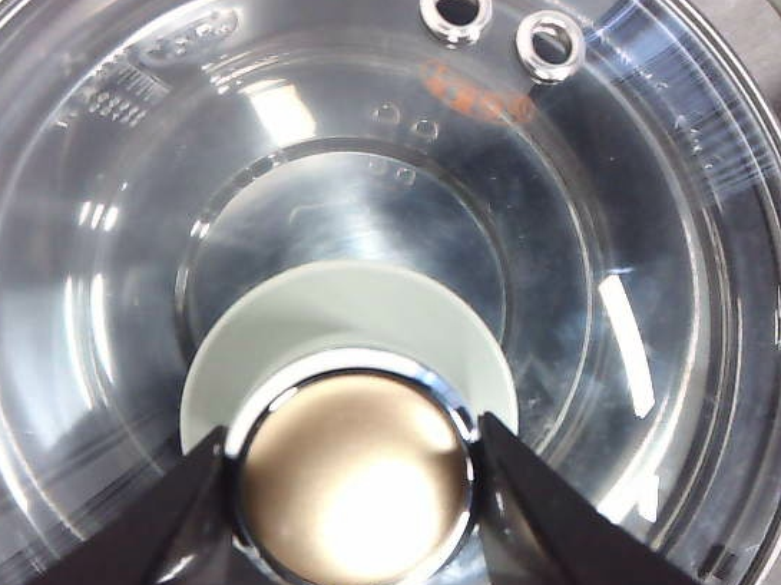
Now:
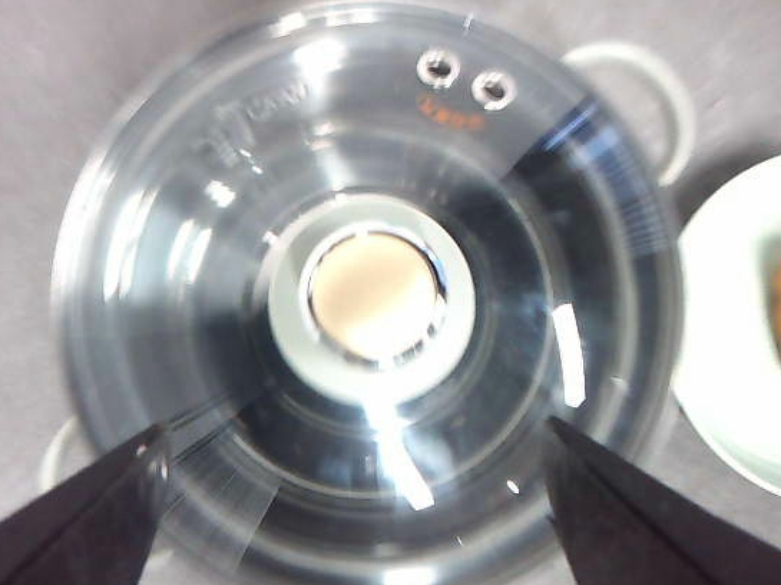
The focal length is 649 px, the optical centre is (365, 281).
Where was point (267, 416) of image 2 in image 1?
hidden
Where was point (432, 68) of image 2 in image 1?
[445, 0]
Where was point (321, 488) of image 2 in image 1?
hidden
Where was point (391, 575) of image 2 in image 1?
out of view
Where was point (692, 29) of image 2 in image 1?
out of view
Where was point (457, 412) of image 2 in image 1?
hidden
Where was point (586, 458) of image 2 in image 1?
on the gripper
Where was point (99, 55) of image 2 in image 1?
out of view
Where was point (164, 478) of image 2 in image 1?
on the gripper
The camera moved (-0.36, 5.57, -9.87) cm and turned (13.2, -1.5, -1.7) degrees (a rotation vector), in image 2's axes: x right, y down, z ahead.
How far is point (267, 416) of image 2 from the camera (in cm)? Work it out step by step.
In image 1: hidden, so can't triangulate
Depth ≈ 34.6 cm
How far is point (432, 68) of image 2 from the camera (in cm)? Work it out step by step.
In image 1: (445, 0)
Lens distortion: small
With the camera's turn undone = (445, 0) rotated by (-13.2, 1.5, 1.7) degrees = (462, 166)
Disparity in y = 166 - 68 = 98 px
Pixels from centre = 166 - 281 = -115 px
Depth = (focal length * move down - pixels from centre * move ahead) / disparity = (649 * 5.57 - (-115) * (-9.87)) / 98 = (3614.93 - 1135.05) / 98 = 2479.88 / 98 = 25.3 cm
